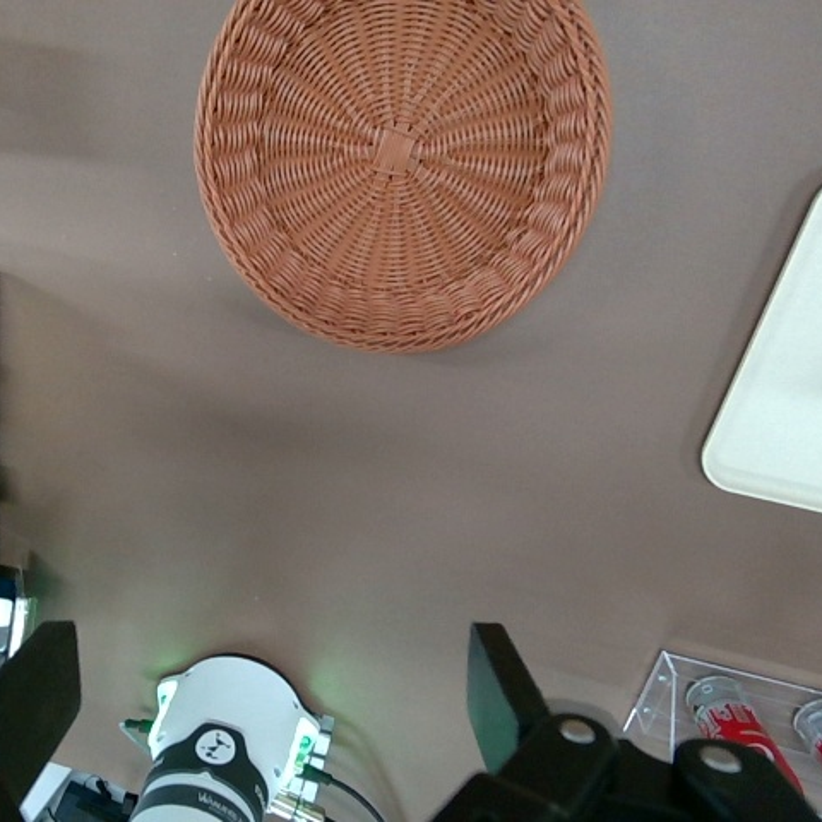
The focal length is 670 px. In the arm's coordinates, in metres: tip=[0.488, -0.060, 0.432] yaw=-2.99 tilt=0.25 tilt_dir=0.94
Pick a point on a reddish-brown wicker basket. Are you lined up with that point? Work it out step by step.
Reddish-brown wicker basket: pixel (399, 161)
Where the gripper would land: (396, 322)
Offset right in the image ≈ -0.003 m
Offset up in the image ≈ 0.121 m
Image right, in the arm's axes = (cos(yaw), sin(yaw)) = (cos(-2.99), sin(-2.99)) = (-0.989, -0.151)
Image up, in the arm's axes = (-sin(yaw), cos(yaw)) = (0.151, -0.989)
Move = offset right × image right + offset up × image up = -0.003 × (-0.989, -0.151) + 0.121 × (0.151, -0.989) = (0.021, -0.119) m
Target = tip + move = (0.488, -0.060) + (0.021, -0.119) = (0.509, -0.179) m
Length of the move = √(0.021² + (-0.119)²) = 0.121 m
Lined up (within 0.02 m)? 0.121 ≥ 0.02, so no
